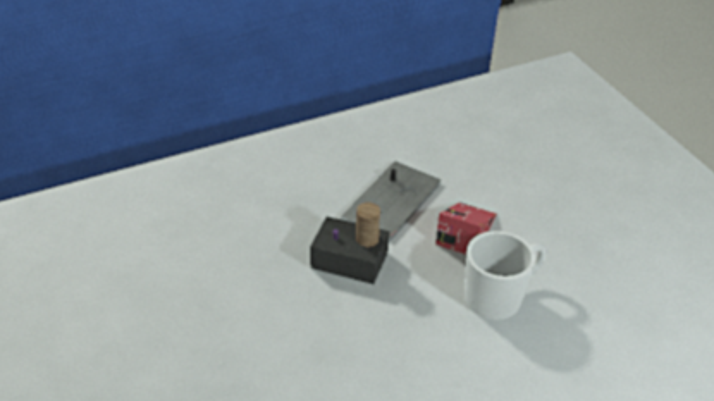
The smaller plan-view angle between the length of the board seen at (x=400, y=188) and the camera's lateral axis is 58°.
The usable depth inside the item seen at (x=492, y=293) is 6.6 cm.
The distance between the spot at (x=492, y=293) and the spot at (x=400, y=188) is 23.8 cm.
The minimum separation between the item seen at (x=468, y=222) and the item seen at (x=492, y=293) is 3.1 cm.
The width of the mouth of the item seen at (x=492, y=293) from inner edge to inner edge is 6.7 cm.
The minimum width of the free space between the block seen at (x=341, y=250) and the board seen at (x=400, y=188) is 1.8 cm.
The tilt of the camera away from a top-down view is 49°.
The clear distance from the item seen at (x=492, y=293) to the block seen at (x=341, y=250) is 10.0 cm.
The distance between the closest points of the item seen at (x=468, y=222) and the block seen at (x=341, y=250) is 5.9 cm.
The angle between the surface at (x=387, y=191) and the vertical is 90°.
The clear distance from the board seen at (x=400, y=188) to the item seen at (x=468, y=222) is 3.7 cm.
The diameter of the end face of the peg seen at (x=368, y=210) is 2.7 cm.
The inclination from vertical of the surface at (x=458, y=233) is 0°.
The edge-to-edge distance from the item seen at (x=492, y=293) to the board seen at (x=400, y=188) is 11.3 cm.
